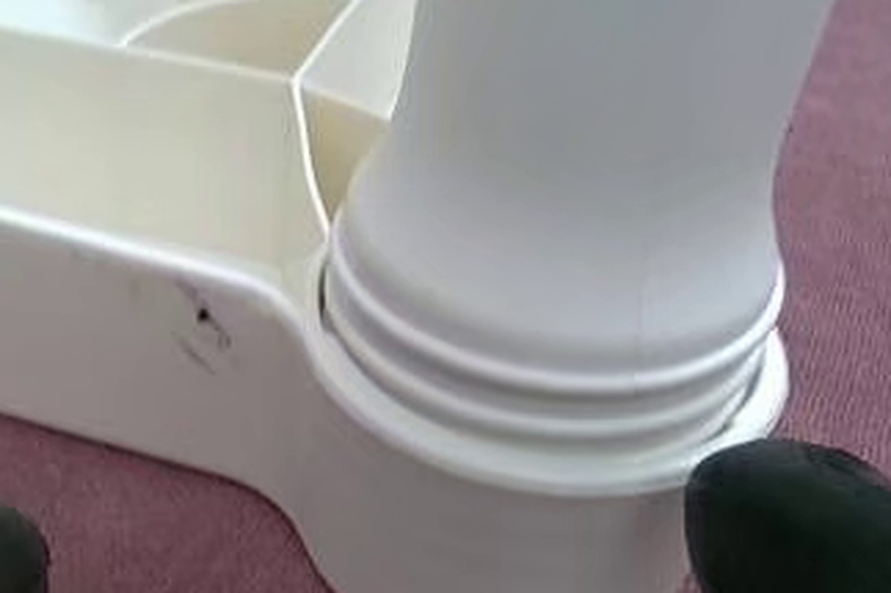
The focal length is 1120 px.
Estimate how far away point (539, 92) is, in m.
0.100
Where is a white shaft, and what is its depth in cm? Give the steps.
Location: (553, 255)
Opposite edges: (411, 45), (780, 140)
Size in pixels = sqrt((780 - 411)**2 + (140 - 45)**2) = 381 px
Real size ~ 3.6 cm
Distance from the camera = focal length * real size / size in pixels = 1120 * 3.6 / 381 = 10.6 cm
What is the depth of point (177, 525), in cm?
16.2
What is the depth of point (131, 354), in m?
0.154
